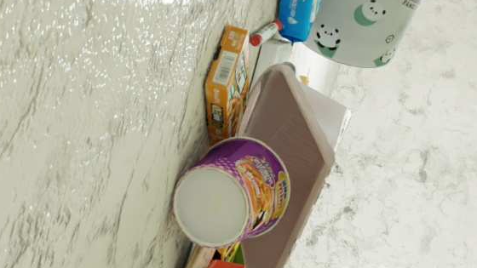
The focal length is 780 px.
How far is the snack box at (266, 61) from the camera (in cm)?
113.8
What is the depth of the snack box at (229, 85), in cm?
84.5
